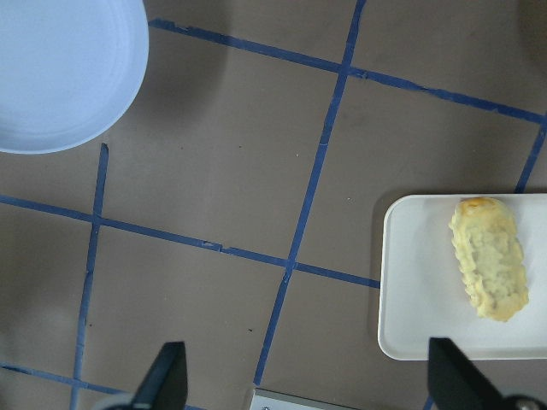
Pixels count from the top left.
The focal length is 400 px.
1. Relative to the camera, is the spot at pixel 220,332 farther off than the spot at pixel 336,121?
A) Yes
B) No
A
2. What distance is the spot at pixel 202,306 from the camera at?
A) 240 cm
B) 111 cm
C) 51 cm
C
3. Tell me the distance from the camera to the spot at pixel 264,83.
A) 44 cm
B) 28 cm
A
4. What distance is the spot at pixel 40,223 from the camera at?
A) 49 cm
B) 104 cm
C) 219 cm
A
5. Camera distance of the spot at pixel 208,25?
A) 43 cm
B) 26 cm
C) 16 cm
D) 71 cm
A
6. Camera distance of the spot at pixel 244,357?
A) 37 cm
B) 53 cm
B
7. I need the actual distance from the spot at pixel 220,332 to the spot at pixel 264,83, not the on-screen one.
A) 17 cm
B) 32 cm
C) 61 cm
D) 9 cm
B
